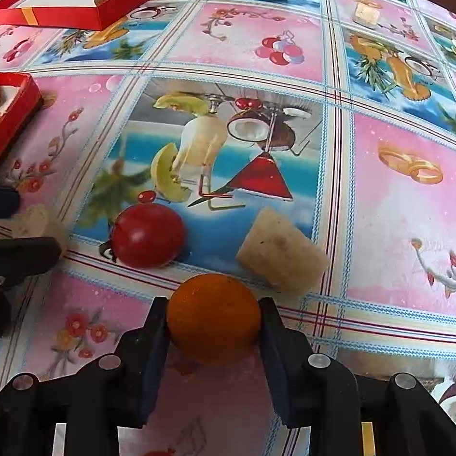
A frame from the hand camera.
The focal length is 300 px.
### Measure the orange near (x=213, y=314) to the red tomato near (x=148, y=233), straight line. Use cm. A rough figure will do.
roughly 4 centimeters

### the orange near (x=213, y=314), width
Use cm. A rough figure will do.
roughly 3 centimeters

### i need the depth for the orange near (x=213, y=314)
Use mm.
roughly 99 millimeters

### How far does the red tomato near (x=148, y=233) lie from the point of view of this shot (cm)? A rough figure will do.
roughly 12 centimeters

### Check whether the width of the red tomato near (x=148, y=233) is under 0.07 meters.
yes

